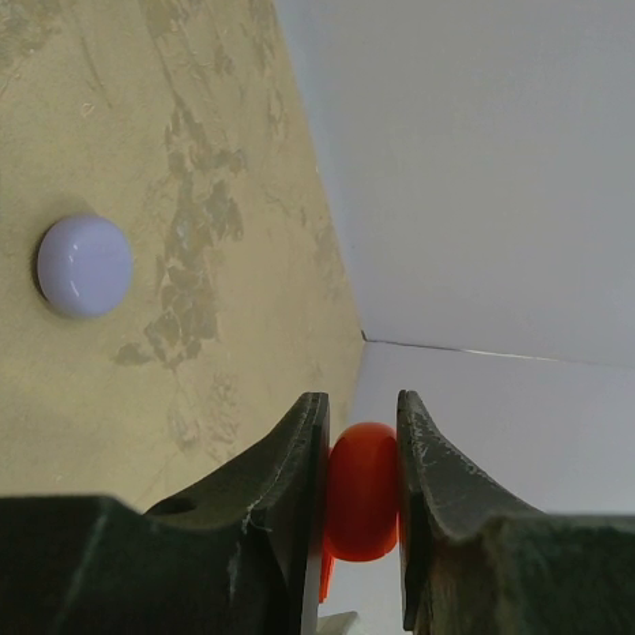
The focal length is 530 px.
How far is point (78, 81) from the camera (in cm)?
25.1
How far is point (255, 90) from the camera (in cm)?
43.7
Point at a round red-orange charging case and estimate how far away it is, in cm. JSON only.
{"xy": [361, 492], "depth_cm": 12.9}
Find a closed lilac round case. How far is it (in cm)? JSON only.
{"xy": [85, 265], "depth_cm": 24.2}
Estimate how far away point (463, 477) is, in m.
0.09
